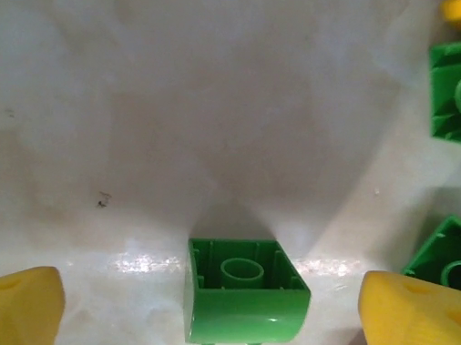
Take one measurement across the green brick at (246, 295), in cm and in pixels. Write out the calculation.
Physical span ≈ 3.3 cm
Endpoints: (246, 343), (248, 240)
Span in the image = √((248 - 246)² + (343 - 240)²) = 103 px
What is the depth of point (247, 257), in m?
0.121
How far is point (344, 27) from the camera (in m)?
0.113
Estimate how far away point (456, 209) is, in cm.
13.1
